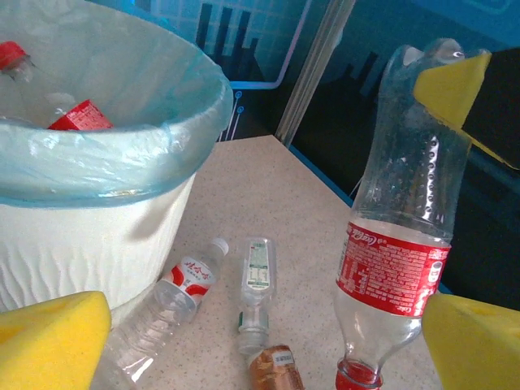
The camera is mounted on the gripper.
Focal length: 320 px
how far r the fingers from the white-and-red-labelled bottle near (175, 296)
Give it in cm.
The gap is 32.3cm.
